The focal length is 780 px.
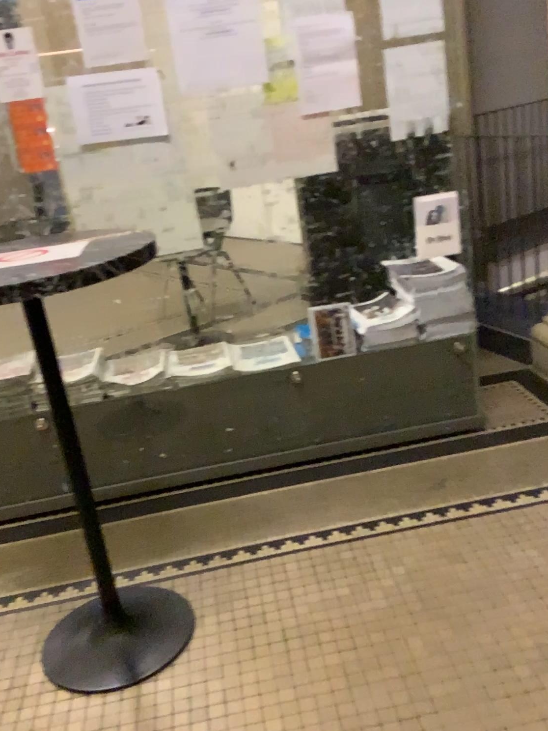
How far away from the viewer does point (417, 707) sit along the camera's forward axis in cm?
181

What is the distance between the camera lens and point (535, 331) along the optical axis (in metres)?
3.47

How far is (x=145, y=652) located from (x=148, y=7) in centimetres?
196

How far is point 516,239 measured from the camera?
4.08 m

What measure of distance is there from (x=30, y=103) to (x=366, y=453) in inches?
68.6

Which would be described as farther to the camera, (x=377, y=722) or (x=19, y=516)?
(x=19, y=516)

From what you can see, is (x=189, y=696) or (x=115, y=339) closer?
(x=189, y=696)

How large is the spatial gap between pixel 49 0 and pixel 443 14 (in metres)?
1.29

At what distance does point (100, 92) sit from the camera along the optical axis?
8.33 feet

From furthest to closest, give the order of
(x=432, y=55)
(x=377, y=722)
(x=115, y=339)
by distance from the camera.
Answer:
(x=115, y=339) > (x=432, y=55) > (x=377, y=722)

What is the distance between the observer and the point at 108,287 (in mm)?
2848

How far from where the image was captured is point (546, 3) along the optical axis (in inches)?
120

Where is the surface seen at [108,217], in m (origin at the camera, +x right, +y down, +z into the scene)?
(-0.58, -0.52, 2.71)

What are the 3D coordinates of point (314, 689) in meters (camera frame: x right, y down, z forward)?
(0.10, 0.80, 1.91)

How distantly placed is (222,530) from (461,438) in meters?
1.03

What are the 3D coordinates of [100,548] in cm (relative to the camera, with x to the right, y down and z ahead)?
(-48, 51, 215)

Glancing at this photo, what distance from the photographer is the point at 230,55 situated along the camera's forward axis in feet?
8.37

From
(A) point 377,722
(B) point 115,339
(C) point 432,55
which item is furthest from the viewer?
(B) point 115,339

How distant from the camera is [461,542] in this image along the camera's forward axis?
242 centimetres

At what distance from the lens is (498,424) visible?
3124mm

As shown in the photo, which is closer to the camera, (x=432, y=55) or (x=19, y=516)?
(x=432, y=55)

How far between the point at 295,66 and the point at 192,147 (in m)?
0.44

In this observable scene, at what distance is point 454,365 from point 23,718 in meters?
1.96
